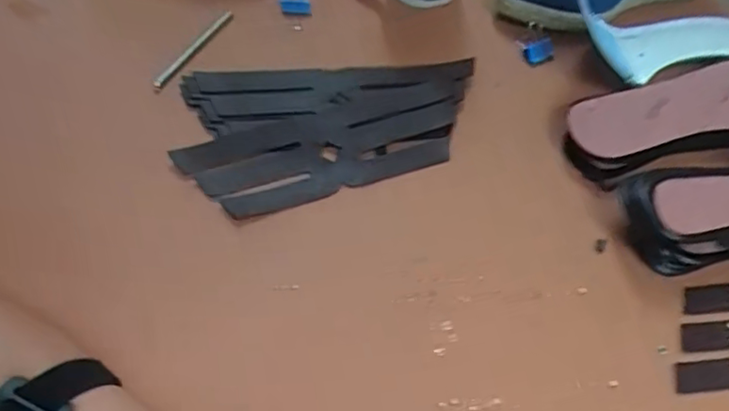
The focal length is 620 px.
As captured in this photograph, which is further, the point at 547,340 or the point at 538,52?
the point at 538,52

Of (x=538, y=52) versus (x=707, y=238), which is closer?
(x=707, y=238)

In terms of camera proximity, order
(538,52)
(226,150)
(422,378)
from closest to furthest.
(422,378) < (226,150) < (538,52)

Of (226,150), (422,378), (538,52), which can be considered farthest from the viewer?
(538,52)

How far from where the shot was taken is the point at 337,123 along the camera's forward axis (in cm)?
46.2

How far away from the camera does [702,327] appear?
40.5 centimetres

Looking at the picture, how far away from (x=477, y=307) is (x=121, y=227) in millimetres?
254

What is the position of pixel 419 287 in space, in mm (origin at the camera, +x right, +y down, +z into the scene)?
(36, 54, 407)

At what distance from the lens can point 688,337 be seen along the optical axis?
401 mm

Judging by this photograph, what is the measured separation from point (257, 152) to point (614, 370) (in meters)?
0.279

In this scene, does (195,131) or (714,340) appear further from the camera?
(195,131)

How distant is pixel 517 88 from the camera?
0.491 metres

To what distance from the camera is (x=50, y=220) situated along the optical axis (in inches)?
17.77

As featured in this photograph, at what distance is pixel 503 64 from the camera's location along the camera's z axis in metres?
0.509

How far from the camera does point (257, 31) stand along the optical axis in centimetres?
52.7

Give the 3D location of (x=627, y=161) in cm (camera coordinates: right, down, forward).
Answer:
(19.3, -3.2, 45.5)

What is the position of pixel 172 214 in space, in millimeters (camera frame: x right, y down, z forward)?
(-135, 6, 436)

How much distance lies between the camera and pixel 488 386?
37.5 cm

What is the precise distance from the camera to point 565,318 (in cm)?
40.0

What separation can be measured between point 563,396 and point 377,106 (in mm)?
241

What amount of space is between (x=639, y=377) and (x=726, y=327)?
7.5 cm

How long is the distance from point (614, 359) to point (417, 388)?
0.418 feet

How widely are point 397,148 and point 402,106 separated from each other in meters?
0.036
